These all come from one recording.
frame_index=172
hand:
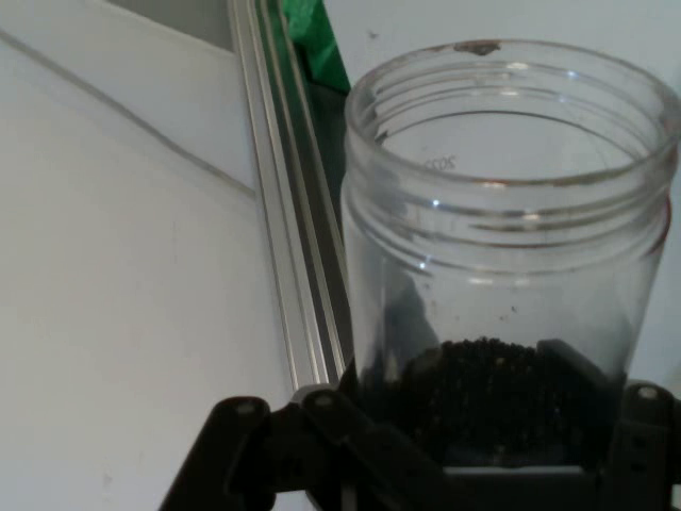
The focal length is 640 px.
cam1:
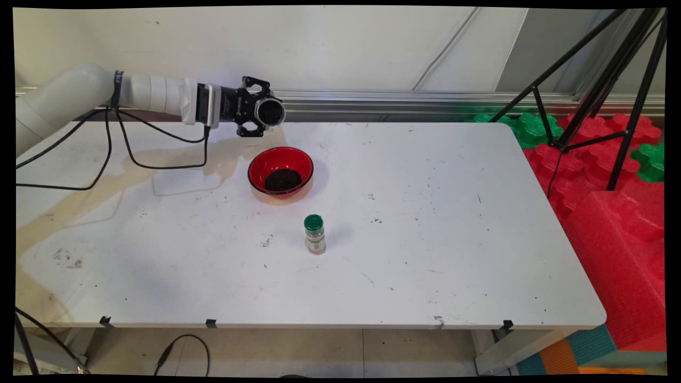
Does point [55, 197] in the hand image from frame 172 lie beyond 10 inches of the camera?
Yes
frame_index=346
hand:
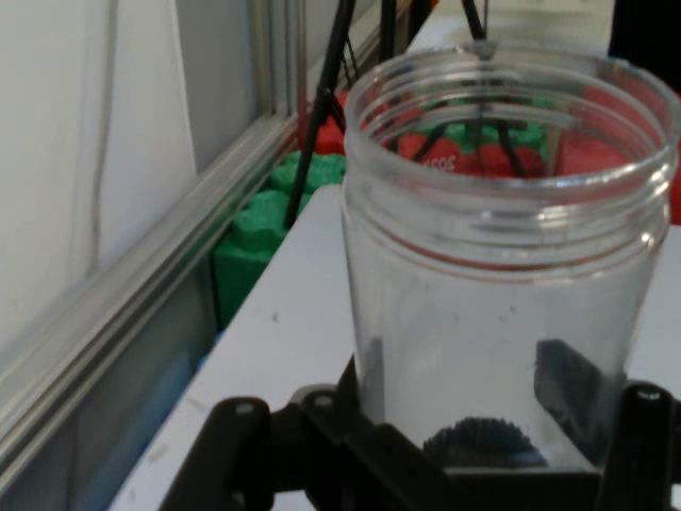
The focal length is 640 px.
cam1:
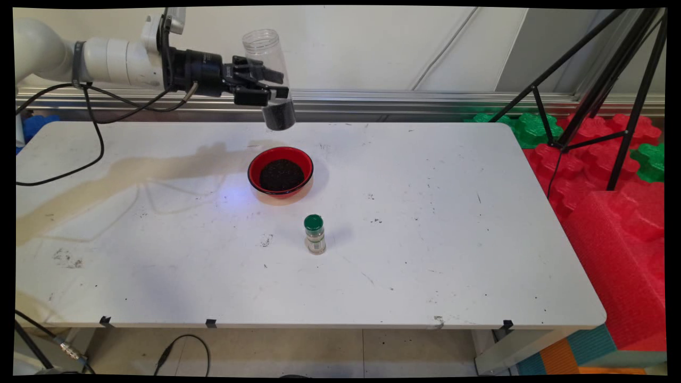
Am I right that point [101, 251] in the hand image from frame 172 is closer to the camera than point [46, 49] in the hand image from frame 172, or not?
Yes
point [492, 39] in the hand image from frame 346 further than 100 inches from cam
No
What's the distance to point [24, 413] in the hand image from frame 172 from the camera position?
17.9 inches
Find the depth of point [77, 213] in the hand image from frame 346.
28.1 inches
